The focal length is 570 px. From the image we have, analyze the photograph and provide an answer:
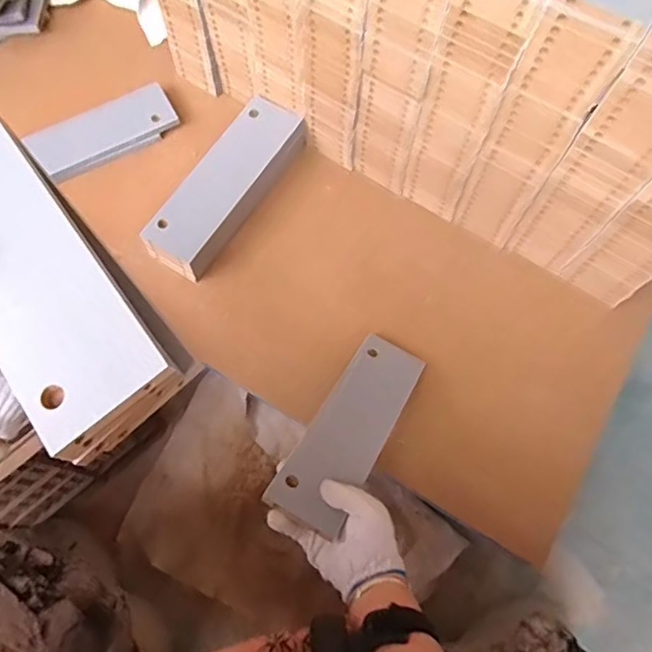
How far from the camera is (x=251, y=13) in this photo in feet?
2.29

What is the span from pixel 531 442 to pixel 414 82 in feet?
1.49

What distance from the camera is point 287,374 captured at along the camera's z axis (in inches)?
30.05

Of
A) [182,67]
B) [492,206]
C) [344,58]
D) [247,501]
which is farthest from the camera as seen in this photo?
[182,67]

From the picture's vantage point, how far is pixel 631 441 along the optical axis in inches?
33.43

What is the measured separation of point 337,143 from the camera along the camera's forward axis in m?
0.81

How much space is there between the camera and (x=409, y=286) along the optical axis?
0.77 meters

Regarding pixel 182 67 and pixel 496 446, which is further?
pixel 182 67

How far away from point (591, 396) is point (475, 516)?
21.2cm

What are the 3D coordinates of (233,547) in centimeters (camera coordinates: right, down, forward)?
(-12.9, 30.9, 79.2)

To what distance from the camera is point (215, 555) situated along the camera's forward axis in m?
0.79

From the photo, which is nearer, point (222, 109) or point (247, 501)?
point (247, 501)

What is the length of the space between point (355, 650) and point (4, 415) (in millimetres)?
334

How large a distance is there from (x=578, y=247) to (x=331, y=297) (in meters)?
0.32

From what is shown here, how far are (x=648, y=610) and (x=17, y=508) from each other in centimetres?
84.6

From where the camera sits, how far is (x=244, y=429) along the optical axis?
0.85 meters

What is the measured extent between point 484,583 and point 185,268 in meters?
0.58

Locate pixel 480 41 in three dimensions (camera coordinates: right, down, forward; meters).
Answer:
(0.148, -0.273, 0.548)

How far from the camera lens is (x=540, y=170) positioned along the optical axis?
0.64 m

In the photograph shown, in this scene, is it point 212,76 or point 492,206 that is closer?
point 492,206

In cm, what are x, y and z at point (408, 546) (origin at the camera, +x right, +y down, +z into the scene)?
(11.4, 30.7, 79.1)

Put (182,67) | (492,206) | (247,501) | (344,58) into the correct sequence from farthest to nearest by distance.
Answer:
(182,67) → (247,501) → (492,206) → (344,58)

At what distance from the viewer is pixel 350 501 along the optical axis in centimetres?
56.3
